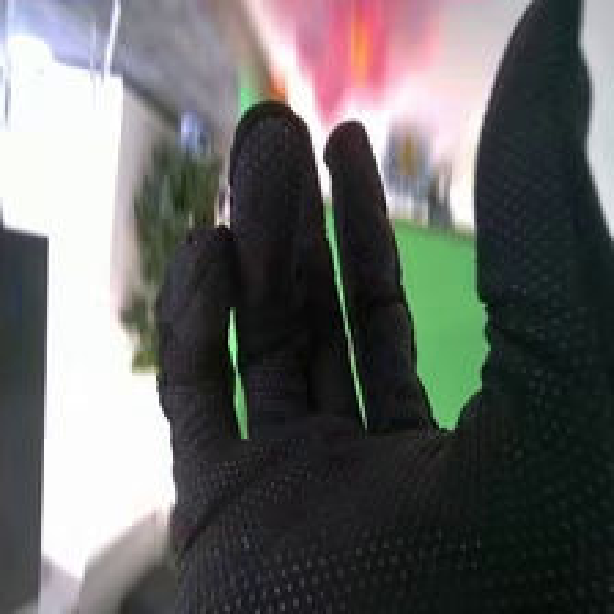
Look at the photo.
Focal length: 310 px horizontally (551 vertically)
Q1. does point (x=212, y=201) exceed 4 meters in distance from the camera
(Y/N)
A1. N

